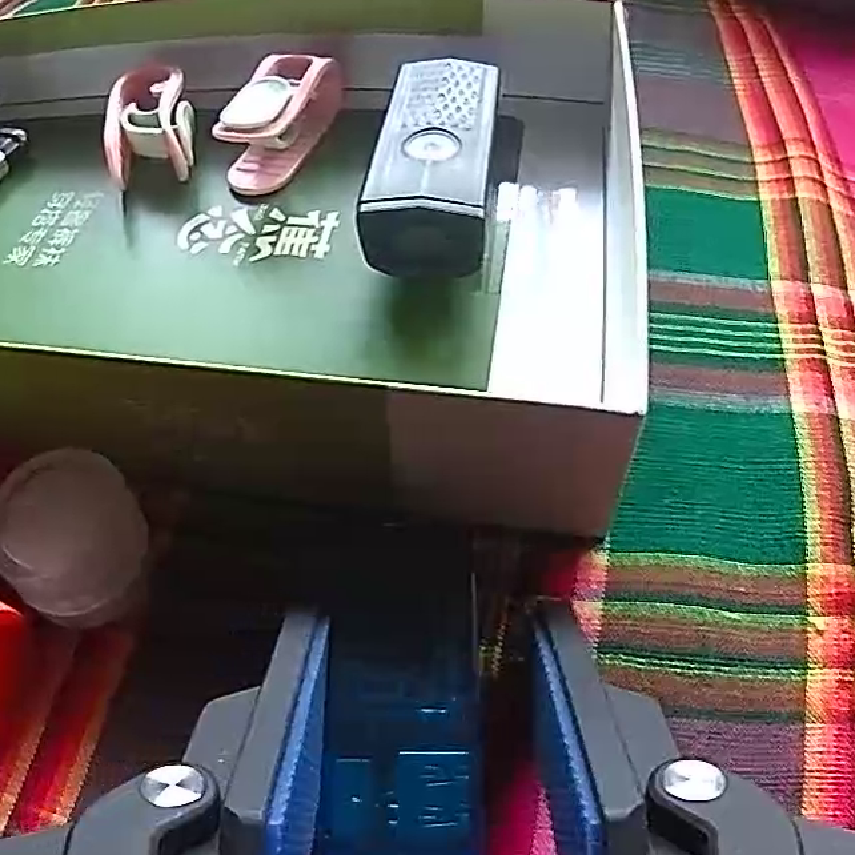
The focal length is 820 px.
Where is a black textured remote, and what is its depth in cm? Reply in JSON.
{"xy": [429, 175], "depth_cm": 16.9}
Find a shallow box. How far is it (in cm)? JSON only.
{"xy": [185, 330], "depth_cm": 17.5}
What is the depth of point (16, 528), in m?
0.125
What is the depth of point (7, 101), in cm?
24.7
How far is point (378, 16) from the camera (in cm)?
21.4
